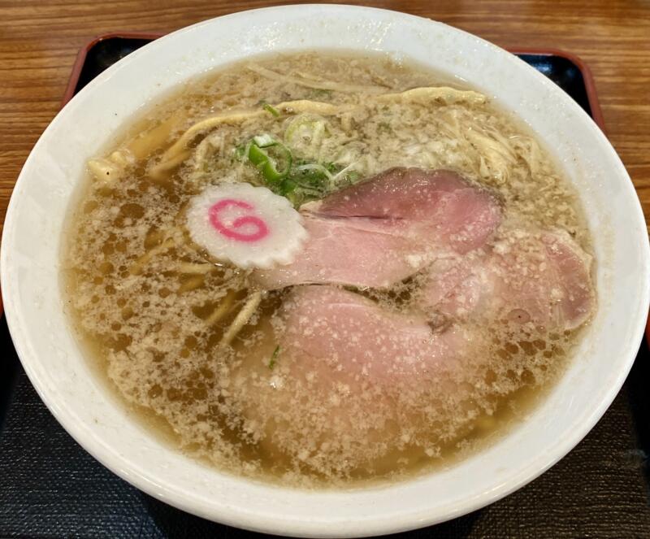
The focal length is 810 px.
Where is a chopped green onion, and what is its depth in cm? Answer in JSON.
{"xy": [268, 159], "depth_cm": 27.0}
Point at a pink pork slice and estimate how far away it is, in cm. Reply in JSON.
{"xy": [389, 229], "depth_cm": 25.4}
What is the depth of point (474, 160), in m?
0.276
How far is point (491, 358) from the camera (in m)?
0.233
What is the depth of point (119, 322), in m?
0.236
